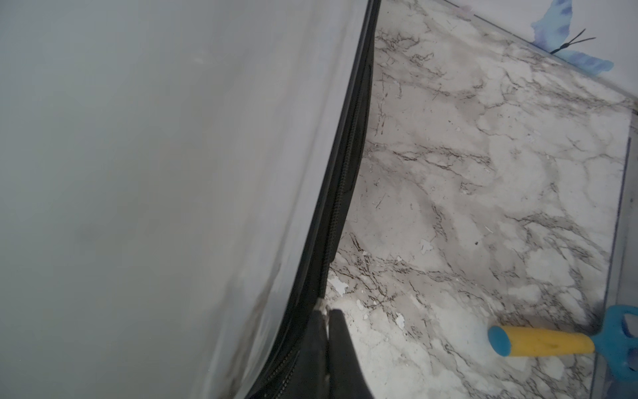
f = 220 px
Is it the case that pixel (505, 57) is closer to the camera than pixel (449, 238)? Answer yes or no.
No
In terms of depth, which comes first from the camera: pixel (506, 23) or pixel (320, 355)?
Pixel (320, 355)
how far pixel (505, 57) from pixel (320, 355)
Report lengths in centimeters. No need to be exact.
41 centimeters
Depth to pixel (421, 67), please. Report lengths in centimeters. No need to be exact.
29 centimeters
